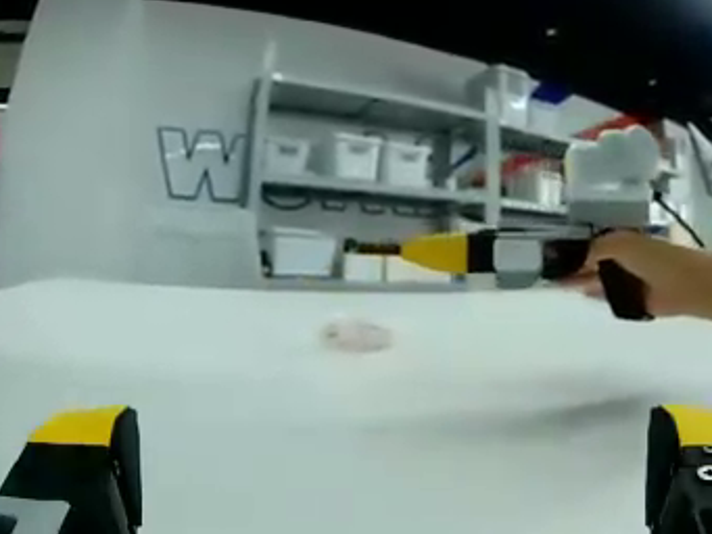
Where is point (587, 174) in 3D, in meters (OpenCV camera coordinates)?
(0.174, -0.068, 0.294)

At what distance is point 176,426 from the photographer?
25.8 centimetres

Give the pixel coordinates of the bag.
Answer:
(360,336)

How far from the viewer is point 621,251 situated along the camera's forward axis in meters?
0.279

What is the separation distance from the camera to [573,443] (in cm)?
24.0

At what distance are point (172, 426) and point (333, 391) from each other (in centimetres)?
14.7

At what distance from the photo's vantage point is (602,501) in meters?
0.165

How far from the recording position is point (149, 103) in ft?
7.755

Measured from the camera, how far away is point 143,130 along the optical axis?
2355mm

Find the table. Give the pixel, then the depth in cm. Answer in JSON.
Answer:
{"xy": [345, 493], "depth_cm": 19.7}

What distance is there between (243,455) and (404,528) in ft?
0.345

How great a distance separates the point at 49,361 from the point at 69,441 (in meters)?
0.347

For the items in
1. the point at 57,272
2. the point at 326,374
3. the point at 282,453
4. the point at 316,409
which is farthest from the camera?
the point at 57,272

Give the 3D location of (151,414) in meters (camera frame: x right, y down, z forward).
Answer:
(-0.143, 0.104, 0.272)

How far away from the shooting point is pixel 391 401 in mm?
344

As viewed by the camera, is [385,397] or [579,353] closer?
[385,397]

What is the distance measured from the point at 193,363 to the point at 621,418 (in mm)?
385

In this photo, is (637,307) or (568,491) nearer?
(568,491)

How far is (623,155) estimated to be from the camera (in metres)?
0.275
